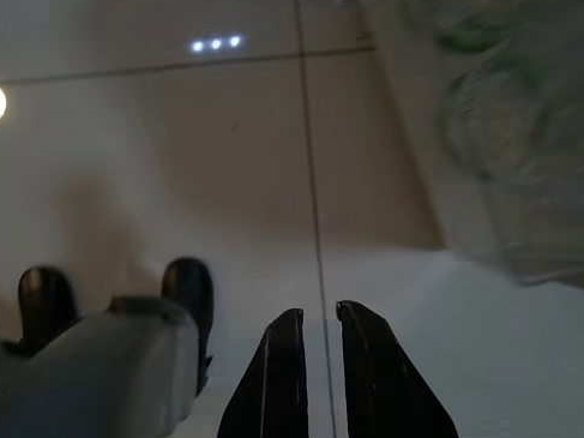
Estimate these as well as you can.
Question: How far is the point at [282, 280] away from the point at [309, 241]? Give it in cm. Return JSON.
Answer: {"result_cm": 7}

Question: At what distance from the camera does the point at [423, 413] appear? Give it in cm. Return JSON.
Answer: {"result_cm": 8}

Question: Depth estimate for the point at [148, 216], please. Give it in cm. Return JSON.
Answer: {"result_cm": 66}

